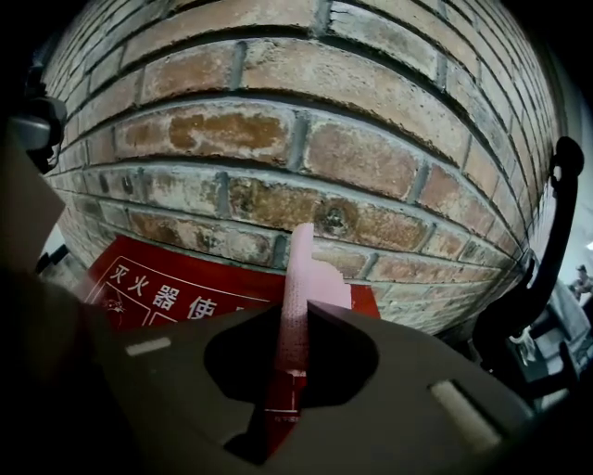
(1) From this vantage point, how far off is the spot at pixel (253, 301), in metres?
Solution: 0.115m
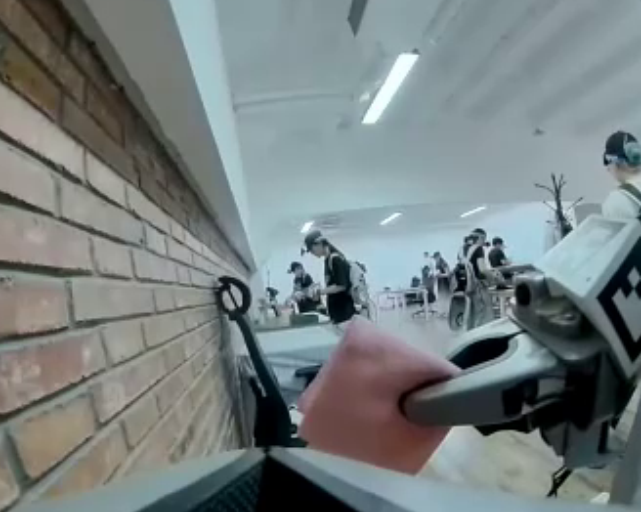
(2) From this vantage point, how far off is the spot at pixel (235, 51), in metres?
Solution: 2.275m
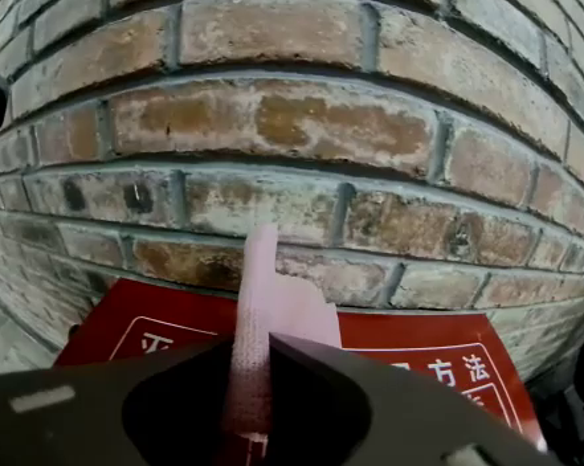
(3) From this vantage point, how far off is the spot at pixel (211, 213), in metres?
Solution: 0.138m
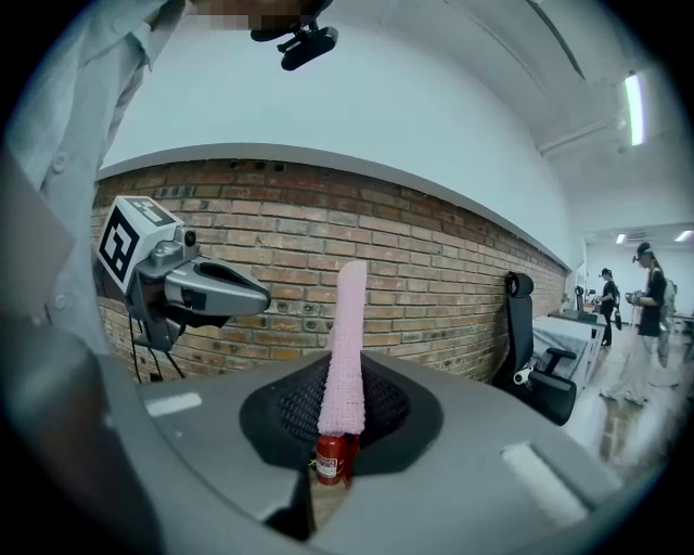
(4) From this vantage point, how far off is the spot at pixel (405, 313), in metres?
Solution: 0.683m
